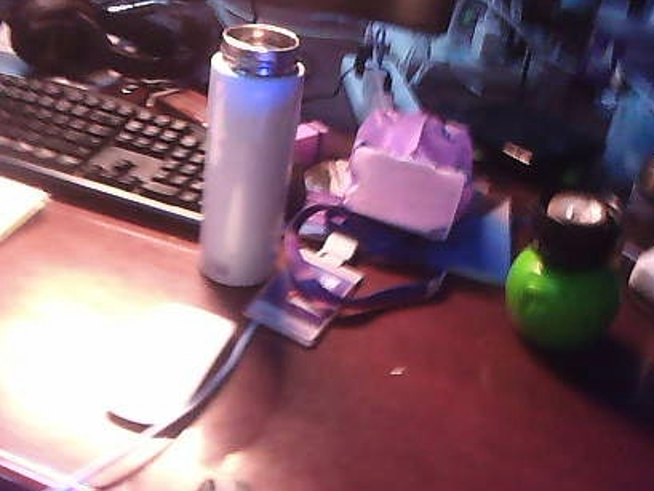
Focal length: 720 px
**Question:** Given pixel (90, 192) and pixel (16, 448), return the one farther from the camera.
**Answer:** Pixel (90, 192).

